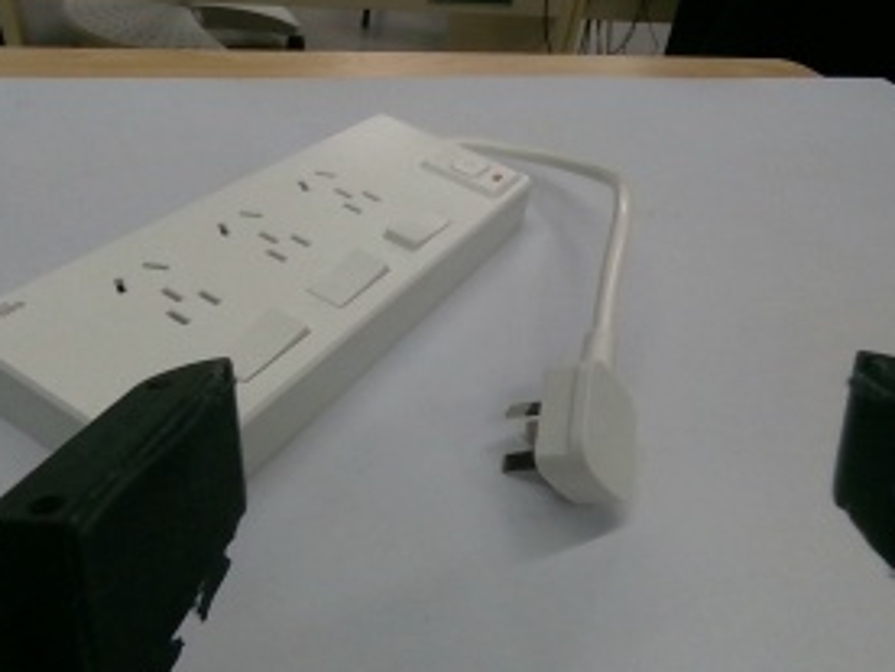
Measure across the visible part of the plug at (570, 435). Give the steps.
Actual size: about 3.7 cm
Edge pixels: (570, 368), (570, 498)
Apparent size = 498 - 368 = 130 px
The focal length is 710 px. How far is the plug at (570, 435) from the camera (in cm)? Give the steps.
Distance = focal length * actual size / apparent size = 710 * 3.7 / 130 = 20.2 cm
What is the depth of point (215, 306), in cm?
21.7
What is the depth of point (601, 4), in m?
1.751
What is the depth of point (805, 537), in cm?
22.2
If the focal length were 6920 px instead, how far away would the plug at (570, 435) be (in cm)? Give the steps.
Distance = focal length * actual size / apparent size = 6920 * 3.7 / 130 = 197.0 cm
